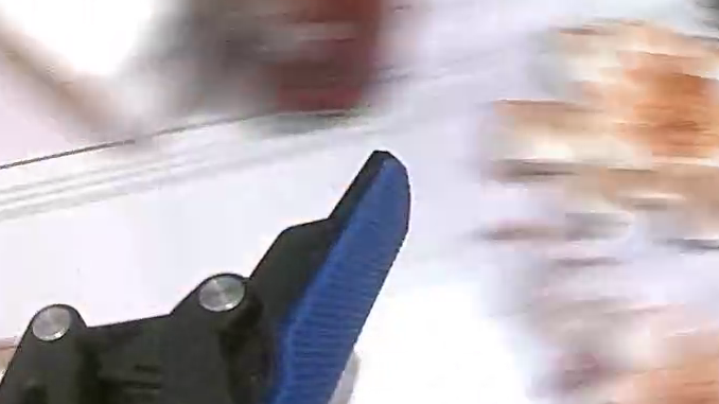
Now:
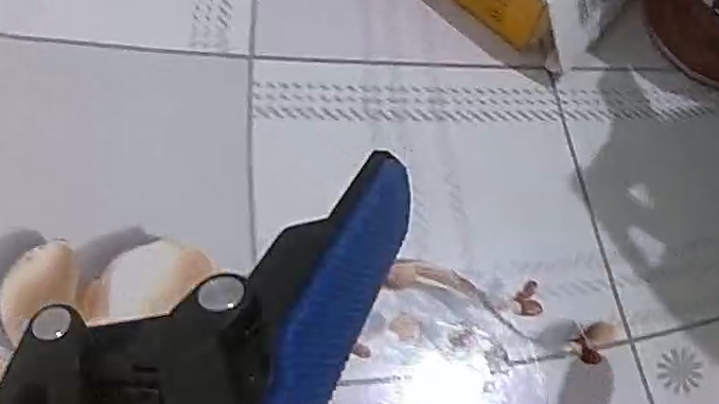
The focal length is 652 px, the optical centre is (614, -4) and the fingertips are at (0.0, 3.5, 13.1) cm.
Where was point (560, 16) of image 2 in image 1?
[125, 87]
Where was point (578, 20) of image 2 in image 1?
[144, 87]
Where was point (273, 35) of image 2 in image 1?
out of view
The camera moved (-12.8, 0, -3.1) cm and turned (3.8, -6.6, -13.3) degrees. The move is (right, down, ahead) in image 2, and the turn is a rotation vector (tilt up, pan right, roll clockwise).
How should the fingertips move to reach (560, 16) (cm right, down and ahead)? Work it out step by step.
Match in image 1: (125, 87)
Lens distortion: too large to triangulate
Depth by eye ≈ 21.0 cm
Right of the camera = (x − centre x) × depth ÷ focal length = (560 − 614) × 21.0 ÷ 652 = -1.7 cm
Down from the camera = (y − centre y) × depth ÷ focal length = (16 − (-4)) × 21.0 ÷ 652 = 0.6 cm
From the fingertips = (right, down, depth) − fingertips = (-1.7, 0.6, 21.0) − (0.0, 3.5, 13.1) = (-1.7, -2.9, 7.9) cm
Would the fingertips close on that exact spot? no
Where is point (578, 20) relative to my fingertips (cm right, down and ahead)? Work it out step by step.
Match in image 1: (144, 87)
Lens distortion: too large to triangulate
Depth by eye ≈ 22.0 cm
Right of the camera = (x − centre x) × depth ÷ focal length = (578 − 614) × 22.0 ÷ 652 = -1.2 cm
Down from the camera = (y − centre y) × depth ÷ focal length = (20 − (-4)) × 22.0 ÷ 652 = 0.8 cm
From the fingertips = (right, down, depth) − fingertips = (-1.2, 0.8, 22.0) − (0.0, 3.5, 13.1) = (-1.2, -2.7, 8.9) cm
Would the fingertips close on that exact spot? no
